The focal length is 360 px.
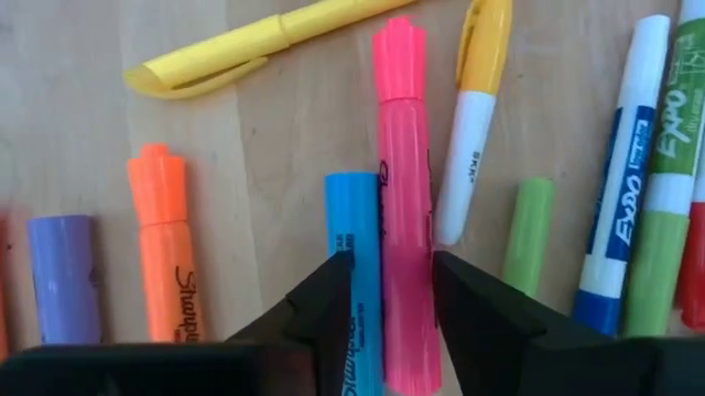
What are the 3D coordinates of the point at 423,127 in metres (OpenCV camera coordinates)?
(0.021, -0.023, 0.112)

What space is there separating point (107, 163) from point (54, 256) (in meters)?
0.04

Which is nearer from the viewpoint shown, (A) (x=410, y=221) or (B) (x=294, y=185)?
(A) (x=410, y=221)

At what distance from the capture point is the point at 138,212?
0.12 metres

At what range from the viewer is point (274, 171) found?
0.13 meters

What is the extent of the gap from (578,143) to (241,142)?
11.8 cm

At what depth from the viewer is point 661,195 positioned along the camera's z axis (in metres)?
0.11

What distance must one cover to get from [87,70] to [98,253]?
0.241 feet

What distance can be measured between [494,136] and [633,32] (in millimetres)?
56

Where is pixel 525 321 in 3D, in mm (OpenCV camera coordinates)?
(30, 22, 63)

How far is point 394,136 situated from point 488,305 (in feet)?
0.19

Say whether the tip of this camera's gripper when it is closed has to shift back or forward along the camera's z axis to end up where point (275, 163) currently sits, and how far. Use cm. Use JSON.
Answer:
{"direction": "forward", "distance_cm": 2.2}

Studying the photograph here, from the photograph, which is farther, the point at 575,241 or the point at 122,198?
the point at 122,198

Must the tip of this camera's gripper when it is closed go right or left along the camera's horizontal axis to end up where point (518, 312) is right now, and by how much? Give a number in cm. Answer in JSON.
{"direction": "right", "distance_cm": 2.1}

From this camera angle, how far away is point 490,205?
12.2cm

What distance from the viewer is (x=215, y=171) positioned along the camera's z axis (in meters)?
0.13

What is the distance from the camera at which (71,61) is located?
0.470 feet

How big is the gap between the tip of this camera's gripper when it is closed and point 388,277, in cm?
0.5

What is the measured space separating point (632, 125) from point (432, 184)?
6.4 cm

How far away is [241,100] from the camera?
0.439 feet

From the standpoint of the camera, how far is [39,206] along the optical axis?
0.14m

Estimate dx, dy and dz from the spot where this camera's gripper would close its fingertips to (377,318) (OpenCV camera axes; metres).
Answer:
(-0.003, 0.017, 0.002)

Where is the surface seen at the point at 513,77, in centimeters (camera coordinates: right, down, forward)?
(5.4, -4.3, 12.2)

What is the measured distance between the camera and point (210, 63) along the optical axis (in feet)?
0.42
